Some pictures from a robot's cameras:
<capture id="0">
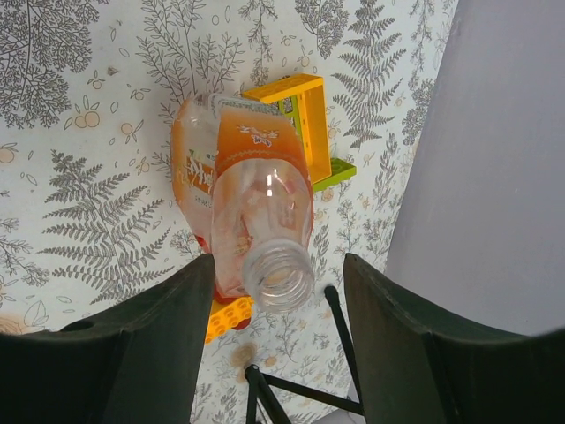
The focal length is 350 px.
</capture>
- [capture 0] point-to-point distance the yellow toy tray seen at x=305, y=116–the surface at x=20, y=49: 21.9 cm
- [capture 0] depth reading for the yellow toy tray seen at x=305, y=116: 33.1 cm
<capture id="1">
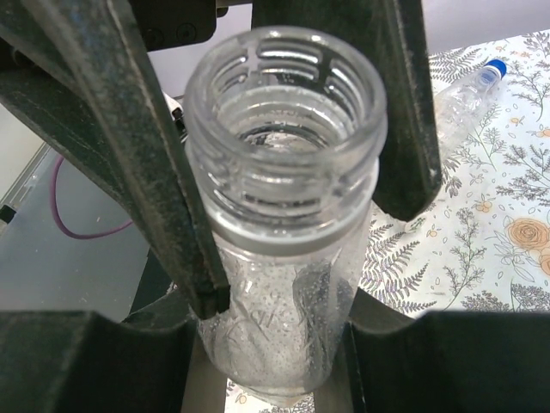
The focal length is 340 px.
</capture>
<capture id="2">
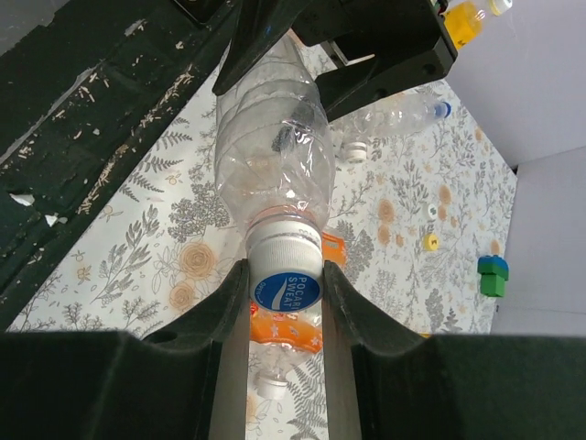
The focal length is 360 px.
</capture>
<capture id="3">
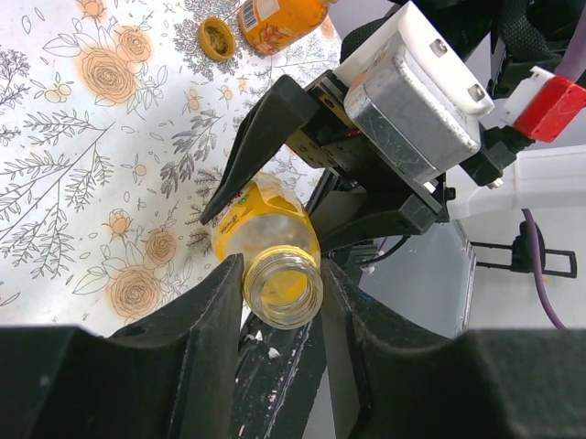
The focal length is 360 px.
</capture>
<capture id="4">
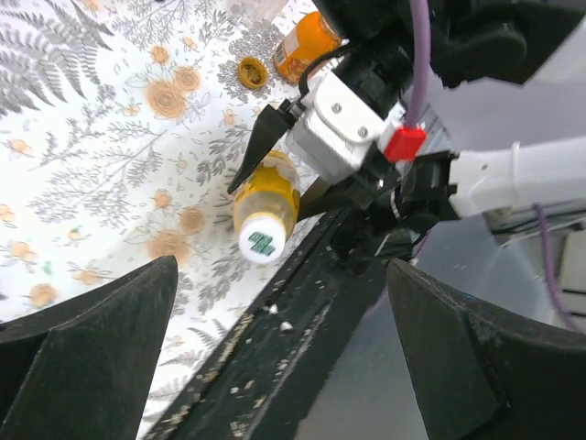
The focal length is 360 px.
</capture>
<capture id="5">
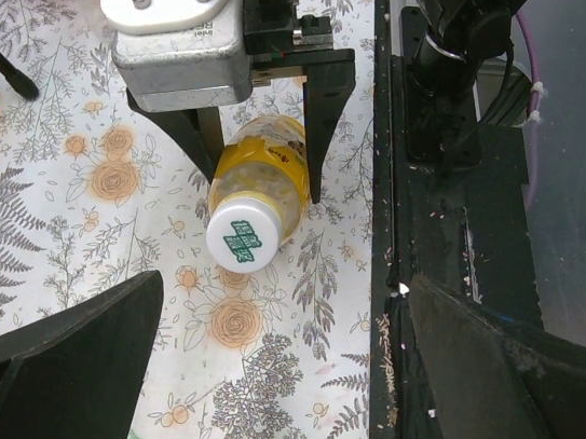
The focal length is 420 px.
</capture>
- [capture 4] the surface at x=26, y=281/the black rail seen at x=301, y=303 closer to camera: the surface at x=26, y=281
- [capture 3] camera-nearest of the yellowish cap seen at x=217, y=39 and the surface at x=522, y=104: the surface at x=522, y=104
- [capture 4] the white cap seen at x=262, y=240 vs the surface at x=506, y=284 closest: the white cap seen at x=262, y=240
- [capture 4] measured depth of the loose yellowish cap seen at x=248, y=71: 47.5 cm
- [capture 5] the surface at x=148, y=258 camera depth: 35.3 cm
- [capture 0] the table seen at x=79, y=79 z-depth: 23.5 cm
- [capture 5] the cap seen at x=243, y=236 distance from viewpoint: 16.7 cm
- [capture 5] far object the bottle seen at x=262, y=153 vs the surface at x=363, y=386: the surface at x=363, y=386
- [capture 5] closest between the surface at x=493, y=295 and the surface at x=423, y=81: the surface at x=493, y=295
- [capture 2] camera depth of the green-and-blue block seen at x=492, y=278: 70.9 cm
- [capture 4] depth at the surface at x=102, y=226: 34.4 cm
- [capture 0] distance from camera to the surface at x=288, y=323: 47.0 cm
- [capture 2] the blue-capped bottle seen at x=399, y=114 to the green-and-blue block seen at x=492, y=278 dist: 39.7 cm
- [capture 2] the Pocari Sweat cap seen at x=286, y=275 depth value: 12.8 cm
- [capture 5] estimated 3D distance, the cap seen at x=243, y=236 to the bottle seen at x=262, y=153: 6.7 cm
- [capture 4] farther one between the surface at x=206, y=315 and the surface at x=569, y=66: the surface at x=206, y=315
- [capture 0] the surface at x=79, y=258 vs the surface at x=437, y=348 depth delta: 22.7 cm
